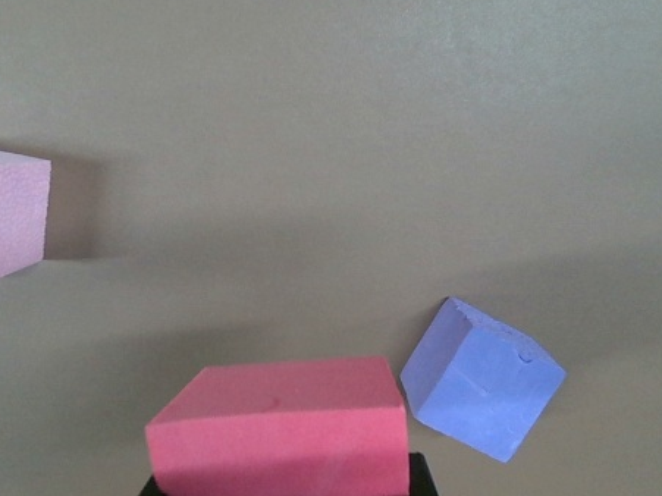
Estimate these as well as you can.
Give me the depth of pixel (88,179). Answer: 330 millimeters
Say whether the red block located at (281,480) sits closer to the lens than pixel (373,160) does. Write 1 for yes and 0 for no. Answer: 1
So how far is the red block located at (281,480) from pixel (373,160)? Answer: 228 millimeters
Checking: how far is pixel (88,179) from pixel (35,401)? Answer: 147 millimeters
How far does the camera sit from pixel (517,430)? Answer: 301 millimeters
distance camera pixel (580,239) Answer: 336 millimeters
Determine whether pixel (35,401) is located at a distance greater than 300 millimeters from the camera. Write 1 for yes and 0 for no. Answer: 1
